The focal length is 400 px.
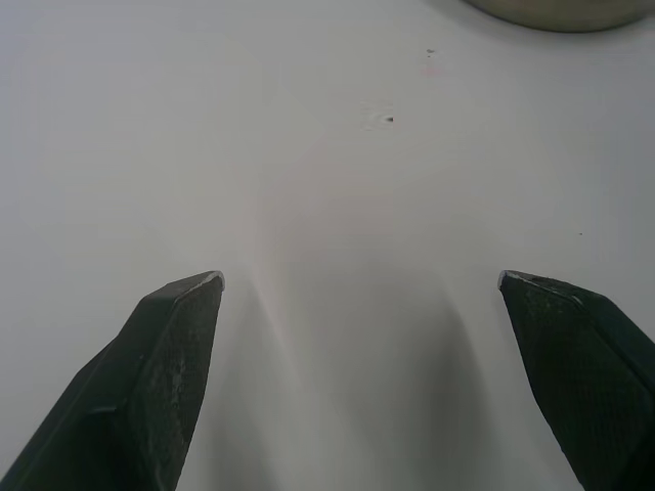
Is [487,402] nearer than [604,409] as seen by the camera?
No

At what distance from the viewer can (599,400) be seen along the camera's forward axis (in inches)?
2.59

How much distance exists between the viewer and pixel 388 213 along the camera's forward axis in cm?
12.9

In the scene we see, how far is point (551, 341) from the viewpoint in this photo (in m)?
0.079

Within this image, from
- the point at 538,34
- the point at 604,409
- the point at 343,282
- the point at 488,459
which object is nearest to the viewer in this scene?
the point at 604,409

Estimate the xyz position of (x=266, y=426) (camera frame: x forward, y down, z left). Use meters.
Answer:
(0.104, 0.047, 0.016)

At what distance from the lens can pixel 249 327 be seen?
115 mm

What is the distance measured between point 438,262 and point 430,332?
0.071ft

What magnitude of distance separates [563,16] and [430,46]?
2.02 inches

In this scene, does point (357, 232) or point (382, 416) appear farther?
point (357, 232)

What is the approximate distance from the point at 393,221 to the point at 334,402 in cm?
5.7

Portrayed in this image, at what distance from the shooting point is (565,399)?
0.074 metres

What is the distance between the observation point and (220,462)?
0.327ft

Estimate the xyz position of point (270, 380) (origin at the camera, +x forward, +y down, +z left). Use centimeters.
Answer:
(10.9, 3.6, 1.6)

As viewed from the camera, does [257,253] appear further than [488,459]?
Yes

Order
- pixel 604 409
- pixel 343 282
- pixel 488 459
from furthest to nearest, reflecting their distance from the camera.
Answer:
pixel 343 282 > pixel 488 459 > pixel 604 409

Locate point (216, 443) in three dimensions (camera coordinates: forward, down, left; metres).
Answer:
(0.102, 0.050, 0.029)

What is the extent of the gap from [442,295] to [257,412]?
6.1 cm

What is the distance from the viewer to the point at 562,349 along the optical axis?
0.075 metres

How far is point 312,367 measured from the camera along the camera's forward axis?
0.110m

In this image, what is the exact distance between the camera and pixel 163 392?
65 mm

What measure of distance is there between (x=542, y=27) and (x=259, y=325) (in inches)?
6.27

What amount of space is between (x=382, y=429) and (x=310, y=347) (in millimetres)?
28
